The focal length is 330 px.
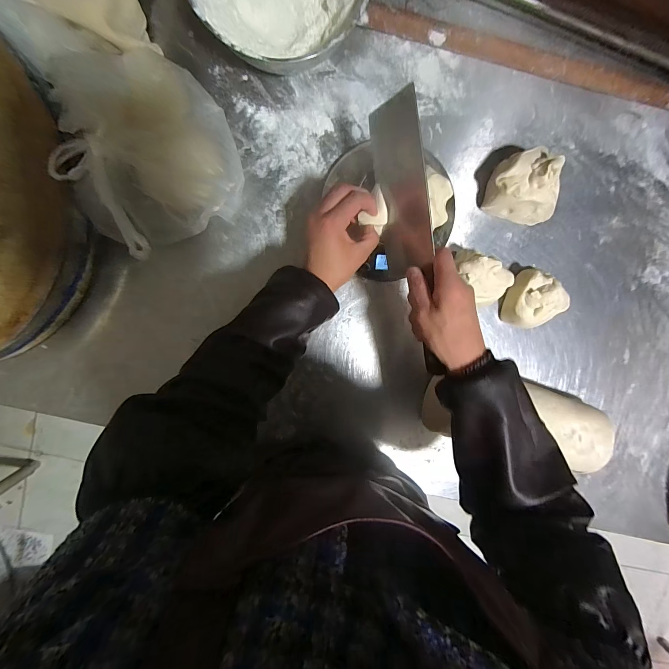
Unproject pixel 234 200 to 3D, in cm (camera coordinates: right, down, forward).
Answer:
(-13.6, -18.2, 44.4)

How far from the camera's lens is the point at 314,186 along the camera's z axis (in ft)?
1.550

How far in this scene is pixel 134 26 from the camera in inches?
15.47

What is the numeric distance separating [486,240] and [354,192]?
25.1 cm

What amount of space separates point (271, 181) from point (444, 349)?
33.5 centimetres

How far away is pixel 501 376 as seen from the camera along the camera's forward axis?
315 mm

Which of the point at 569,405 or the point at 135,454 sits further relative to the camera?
the point at 569,405

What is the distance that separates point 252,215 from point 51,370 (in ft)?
1.209

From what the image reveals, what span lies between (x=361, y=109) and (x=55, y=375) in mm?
585

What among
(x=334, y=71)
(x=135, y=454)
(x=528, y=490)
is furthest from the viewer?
(x=334, y=71)

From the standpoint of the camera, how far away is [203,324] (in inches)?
18.84

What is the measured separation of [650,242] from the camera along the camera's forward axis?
0.520 m

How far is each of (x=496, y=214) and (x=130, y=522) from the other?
0.552 meters

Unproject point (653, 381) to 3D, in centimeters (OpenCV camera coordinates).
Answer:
(54.8, 8.0, 56.2)

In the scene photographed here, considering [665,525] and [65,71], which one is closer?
[65,71]

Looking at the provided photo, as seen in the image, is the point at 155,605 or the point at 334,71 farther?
the point at 334,71

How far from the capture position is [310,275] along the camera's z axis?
1.243ft

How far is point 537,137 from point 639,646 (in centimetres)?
58.1

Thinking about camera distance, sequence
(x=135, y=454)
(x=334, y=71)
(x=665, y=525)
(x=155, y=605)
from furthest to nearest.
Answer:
(x=665, y=525) > (x=334, y=71) > (x=135, y=454) > (x=155, y=605)

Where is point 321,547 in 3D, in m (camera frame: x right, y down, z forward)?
(-0.008, 0.127, 0.195)

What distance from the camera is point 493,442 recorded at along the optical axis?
32.0 centimetres

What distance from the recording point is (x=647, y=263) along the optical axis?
0.524 metres

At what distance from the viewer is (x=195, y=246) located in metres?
0.466
